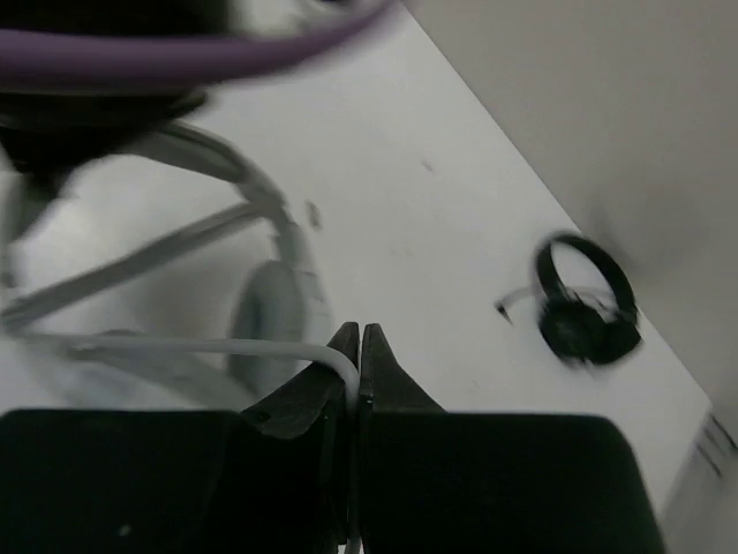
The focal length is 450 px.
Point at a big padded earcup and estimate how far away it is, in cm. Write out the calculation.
Pixel: (572, 328)
Edge pixels: (568, 360), (575, 300)
Span in pixels = sqrt((575 - 568)^2 + (360 - 300)^2) = 60 px
Physical span ≈ 7.5 cm
Depth = focal length * physical span / span in pixels = 450 * 7.5 / 60 = 56.2 cm
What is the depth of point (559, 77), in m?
0.530
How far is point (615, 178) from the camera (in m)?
0.554
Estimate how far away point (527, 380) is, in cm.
53.9
